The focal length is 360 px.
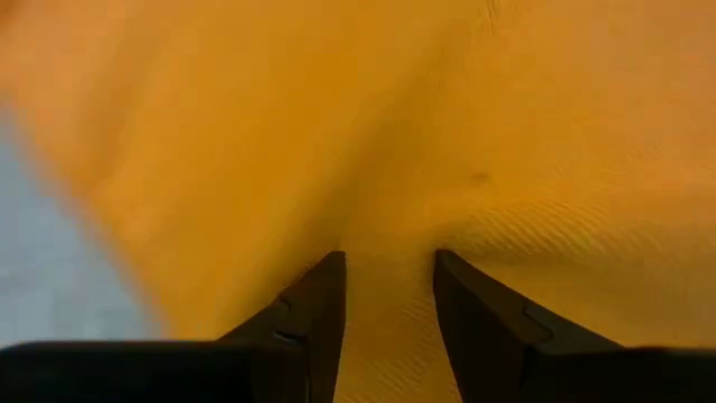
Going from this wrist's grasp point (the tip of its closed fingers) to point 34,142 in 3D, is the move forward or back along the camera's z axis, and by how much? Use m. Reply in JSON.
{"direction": "forward", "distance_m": 0.024}

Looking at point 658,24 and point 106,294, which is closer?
point 658,24

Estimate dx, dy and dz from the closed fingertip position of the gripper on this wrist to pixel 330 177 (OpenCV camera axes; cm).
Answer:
(-2.0, -2.6, 0.1)

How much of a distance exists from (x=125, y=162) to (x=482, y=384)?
0.129m

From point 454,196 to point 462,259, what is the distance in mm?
18

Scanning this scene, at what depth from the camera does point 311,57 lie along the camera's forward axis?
0.388 ft

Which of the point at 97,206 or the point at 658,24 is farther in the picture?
the point at 97,206

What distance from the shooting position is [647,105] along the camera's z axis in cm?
9.8

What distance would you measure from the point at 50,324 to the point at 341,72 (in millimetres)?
131

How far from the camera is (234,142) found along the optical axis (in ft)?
0.391

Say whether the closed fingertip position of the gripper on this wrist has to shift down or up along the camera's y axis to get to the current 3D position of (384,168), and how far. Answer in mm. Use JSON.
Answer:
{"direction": "up", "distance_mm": 29}

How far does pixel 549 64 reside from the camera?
0.104 metres

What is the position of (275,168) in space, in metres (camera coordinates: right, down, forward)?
(-0.027, -0.011, 0.115)

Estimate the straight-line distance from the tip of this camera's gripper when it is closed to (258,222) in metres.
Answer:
0.044

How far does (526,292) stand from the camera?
98 mm

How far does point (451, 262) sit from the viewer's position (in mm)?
97

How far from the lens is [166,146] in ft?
0.404

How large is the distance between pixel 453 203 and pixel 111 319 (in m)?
0.118

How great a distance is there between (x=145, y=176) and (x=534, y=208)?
0.123m

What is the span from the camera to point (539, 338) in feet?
0.197

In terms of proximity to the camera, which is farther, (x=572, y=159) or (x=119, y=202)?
(x=119, y=202)

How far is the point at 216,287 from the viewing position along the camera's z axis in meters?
0.113

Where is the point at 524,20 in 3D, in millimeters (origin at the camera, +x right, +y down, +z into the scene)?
(48, -54, 106)

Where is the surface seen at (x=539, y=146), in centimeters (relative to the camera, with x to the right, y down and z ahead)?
(5.1, -1.6, 10.3)

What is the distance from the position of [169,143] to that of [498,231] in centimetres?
10.9
